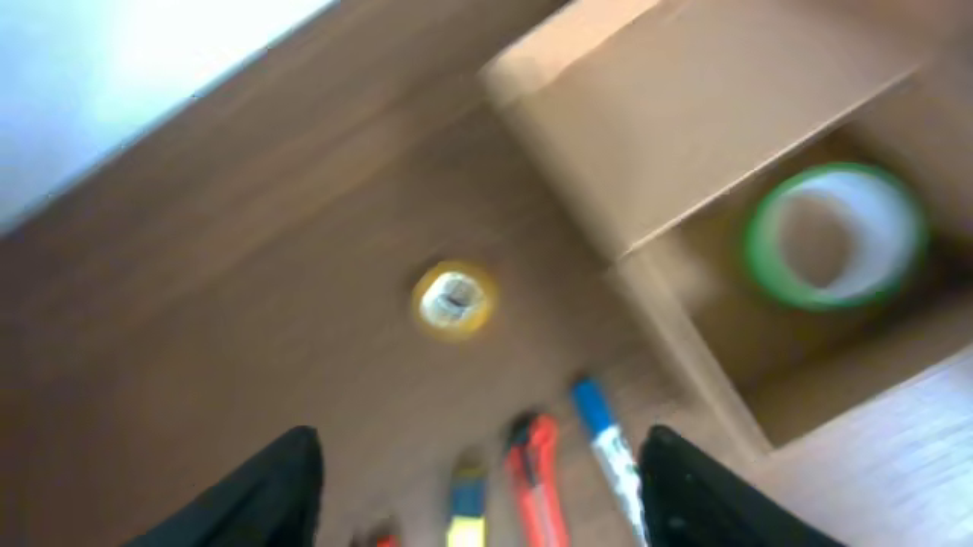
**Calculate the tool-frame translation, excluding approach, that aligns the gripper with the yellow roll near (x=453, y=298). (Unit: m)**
It's 0.026 m to the left and 0.113 m down.

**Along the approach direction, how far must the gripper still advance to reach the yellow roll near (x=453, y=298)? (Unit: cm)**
That'd be 26.6 cm.

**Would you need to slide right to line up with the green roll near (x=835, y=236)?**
Yes.

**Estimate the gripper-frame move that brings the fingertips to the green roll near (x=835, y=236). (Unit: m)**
Using the gripper's own axes, the move from the fingertips to the green roll near (x=835, y=236) is 0.251 m to the right, 0.058 m down and 0.259 m forward.

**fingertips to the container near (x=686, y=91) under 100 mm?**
No.

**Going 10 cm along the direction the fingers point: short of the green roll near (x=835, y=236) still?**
Yes.

